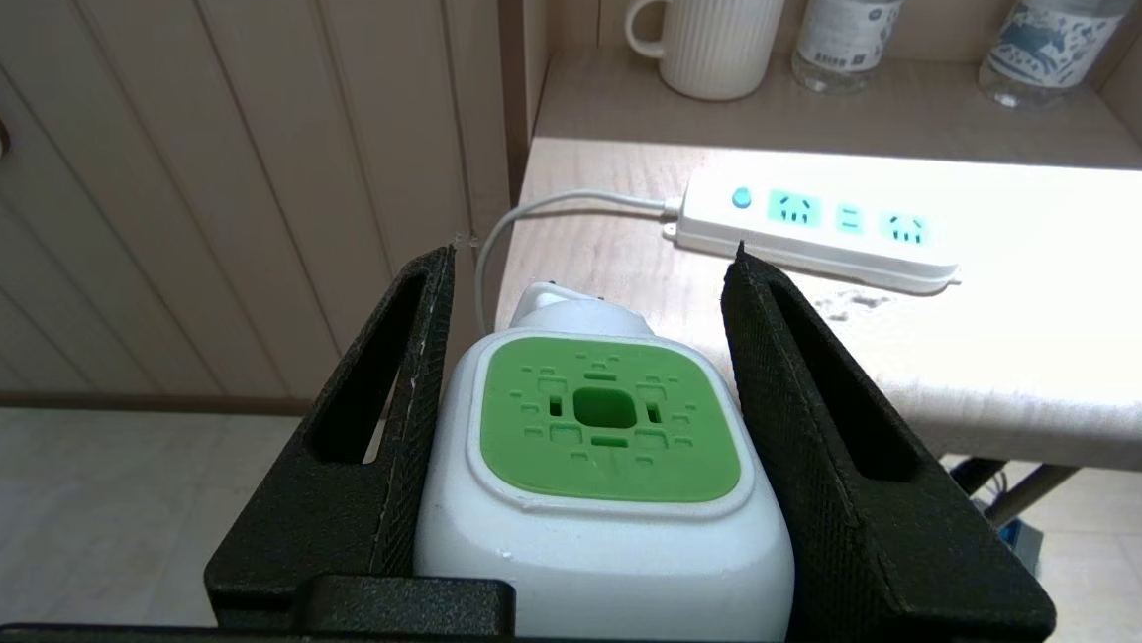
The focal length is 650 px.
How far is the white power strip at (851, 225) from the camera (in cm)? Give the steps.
Actual size ~ 15.5 cm
Edges: (685, 192), (945, 245)
Size in pixels = sqrt((945 - 685)**2 + (245 - 192)**2) = 265 px
Depth = focal length * actual size / size in pixels = 650 * 15.5 / 265 = 38.0 cm
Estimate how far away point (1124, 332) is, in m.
0.372
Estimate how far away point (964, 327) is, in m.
0.377
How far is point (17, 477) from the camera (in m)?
1.118
